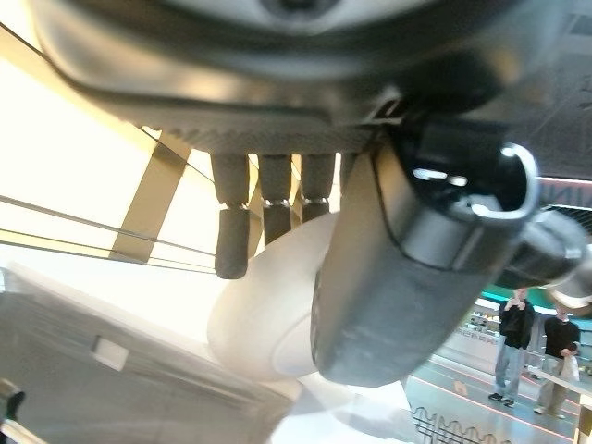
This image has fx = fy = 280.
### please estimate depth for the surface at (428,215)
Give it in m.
0.056

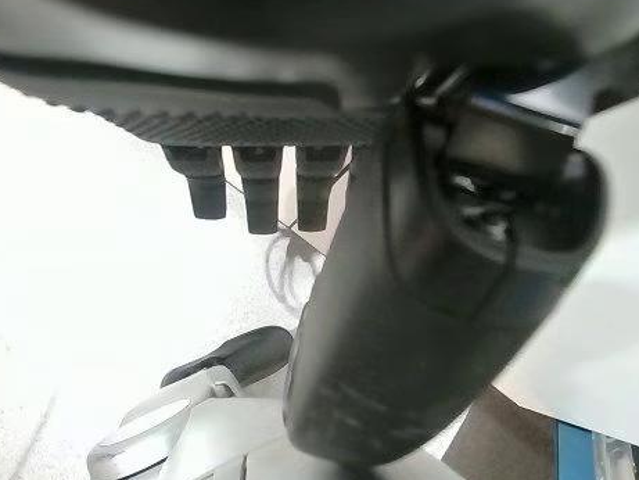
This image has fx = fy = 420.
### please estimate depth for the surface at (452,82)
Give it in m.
0.053

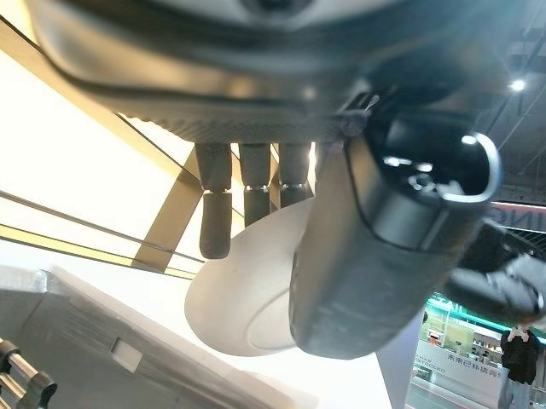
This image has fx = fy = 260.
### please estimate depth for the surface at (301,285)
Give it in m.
0.096

